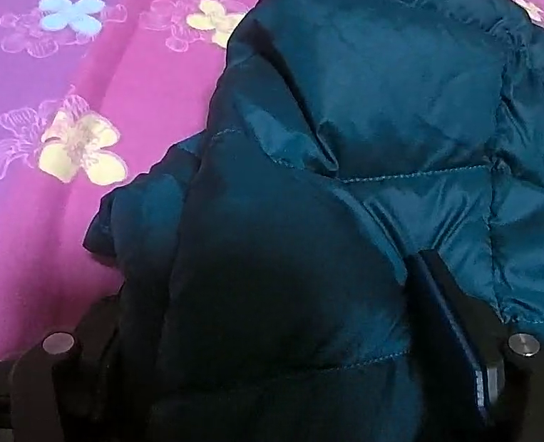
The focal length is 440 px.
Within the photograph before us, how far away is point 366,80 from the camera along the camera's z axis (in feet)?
0.400

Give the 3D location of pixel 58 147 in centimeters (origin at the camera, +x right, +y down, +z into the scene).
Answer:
(-8.0, -2.5, 15.0)

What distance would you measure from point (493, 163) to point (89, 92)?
0.522 ft

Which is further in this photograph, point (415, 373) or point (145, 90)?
point (145, 90)

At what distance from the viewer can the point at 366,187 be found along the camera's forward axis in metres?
0.118

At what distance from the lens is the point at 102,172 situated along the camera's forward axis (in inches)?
6.05

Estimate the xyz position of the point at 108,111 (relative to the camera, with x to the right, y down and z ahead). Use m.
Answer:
(-0.068, -0.043, 0.167)

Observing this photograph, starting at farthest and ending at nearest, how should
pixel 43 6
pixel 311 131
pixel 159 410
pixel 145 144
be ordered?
pixel 43 6 > pixel 145 144 > pixel 311 131 > pixel 159 410

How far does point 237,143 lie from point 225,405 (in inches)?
2.39

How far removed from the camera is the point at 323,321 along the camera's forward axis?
86 mm

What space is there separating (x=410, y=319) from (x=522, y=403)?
3.9 centimetres

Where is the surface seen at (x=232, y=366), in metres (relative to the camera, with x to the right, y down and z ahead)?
(-0.008, 0.028, 0.082)

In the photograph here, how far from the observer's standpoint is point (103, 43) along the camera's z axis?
0.186 metres

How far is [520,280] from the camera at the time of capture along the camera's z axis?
118 mm

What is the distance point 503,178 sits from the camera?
5.12 inches

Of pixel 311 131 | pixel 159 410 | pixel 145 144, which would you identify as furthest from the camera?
pixel 145 144

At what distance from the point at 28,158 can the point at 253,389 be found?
12.4 cm

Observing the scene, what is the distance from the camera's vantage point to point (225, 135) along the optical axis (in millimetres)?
107

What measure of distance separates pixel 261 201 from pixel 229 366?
0.036 metres

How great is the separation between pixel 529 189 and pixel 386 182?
2.15 inches

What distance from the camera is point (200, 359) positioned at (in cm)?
8.1

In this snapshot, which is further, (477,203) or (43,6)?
(43,6)

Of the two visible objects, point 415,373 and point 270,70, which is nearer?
point 415,373
